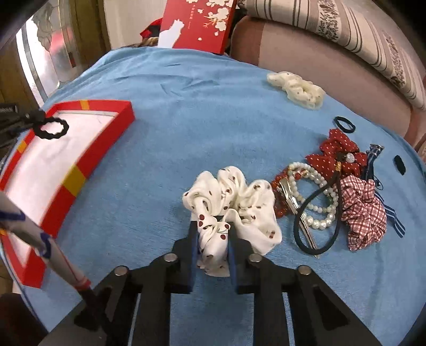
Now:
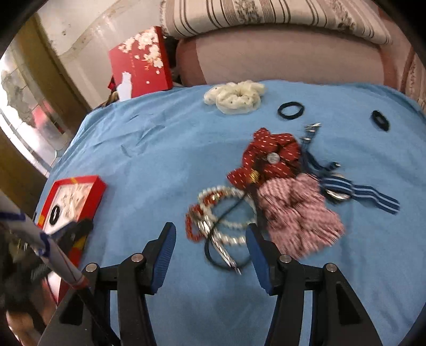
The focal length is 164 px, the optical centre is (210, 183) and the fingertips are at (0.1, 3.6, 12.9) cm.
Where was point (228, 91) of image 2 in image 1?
[298, 82]
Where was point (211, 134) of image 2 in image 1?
[278, 111]
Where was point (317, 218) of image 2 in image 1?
[378, 218]
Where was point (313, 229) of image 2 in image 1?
[375, 225]
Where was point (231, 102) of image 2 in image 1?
[298, 93]
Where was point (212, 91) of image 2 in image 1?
[282, 75]
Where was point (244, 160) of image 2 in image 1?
[324, 149]
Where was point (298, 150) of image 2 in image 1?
[366, 160]
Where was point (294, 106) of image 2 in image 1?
[345, 122]
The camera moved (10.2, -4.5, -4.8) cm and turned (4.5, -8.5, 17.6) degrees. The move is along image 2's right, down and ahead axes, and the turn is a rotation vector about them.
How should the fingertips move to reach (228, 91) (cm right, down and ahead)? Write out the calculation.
Match in image 1: (298, 82)
Lens distortion: too large to triangulate
Estimated depth ~ 27.4 cm
Right of the camera ~ 3.3 cm
Down from the camera ~ -17.5 cm
Offset = (right, down, depth) - fingertips = (3.3, -17.5, 27.4) - (0.1, 3.6, 12.9) = (3.2, -21.1, 14.5) cm
Between the fingers? no
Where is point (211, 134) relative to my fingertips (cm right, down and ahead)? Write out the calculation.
Match in image 1: (278, 111)
Lens distortion: too large to triangulate
Estimated depth ~ 26.1 cm
Right of the camera ~ 0.1 cm
Down from the camera ~ -8.1 cm
Offset = (right, down, depth) - fingertips = (0.1, -8.1, 26.1) - (0.1, 3.6, 12.9) = (0.0, -11.7, 13.2) cm
Between the fingers? no
